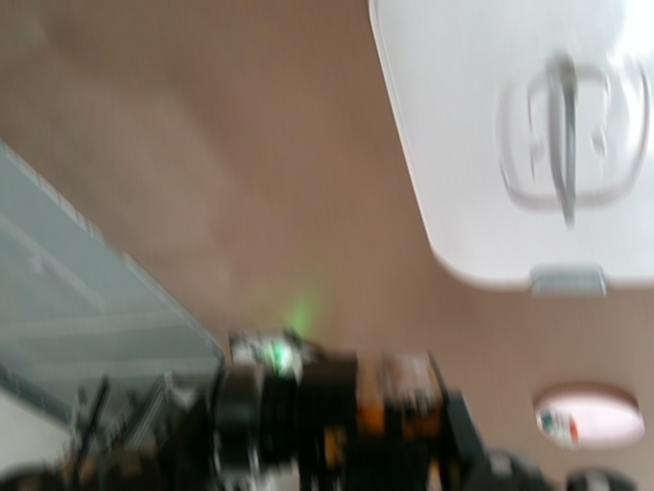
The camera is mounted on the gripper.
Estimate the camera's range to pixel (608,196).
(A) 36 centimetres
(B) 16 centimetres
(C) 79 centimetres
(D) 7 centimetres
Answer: A
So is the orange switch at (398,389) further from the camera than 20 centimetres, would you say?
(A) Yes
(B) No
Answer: B
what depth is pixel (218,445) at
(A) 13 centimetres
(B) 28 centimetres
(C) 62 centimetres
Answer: A
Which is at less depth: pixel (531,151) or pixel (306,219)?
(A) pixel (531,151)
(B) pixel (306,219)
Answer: A
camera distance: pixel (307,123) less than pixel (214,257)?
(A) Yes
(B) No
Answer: A
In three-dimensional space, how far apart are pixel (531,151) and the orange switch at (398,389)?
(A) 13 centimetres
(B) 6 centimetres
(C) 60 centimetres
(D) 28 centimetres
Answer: D
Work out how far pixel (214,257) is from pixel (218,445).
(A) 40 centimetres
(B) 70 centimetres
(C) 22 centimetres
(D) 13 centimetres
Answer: B
